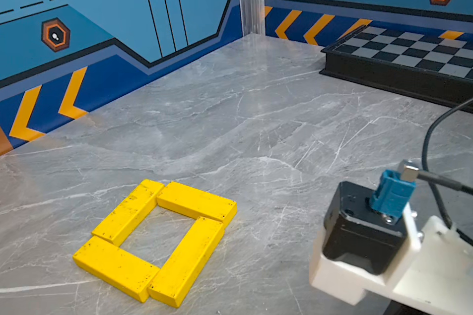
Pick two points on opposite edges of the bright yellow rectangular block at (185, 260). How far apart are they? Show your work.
Real span ≈ 9.2 cm
Endpoints: (161, 301), (212, 219)
Apparent span = √((212 − 161)² + (301 − 219)²) = 97 px
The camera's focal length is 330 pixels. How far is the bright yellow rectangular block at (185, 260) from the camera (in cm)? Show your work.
Distance = focal length × real span ÷ apparent span = 330 × 9.2 ÷ 97 = 31.3 cm
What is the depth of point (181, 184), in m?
0.39
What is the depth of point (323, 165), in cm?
42.5
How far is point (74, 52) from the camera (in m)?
0.56
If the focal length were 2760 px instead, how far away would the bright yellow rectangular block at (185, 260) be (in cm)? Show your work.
Distance = focal length × real span ÷ apparent span = 2760 × 9.2 ÷ 97 = 261.8 cm
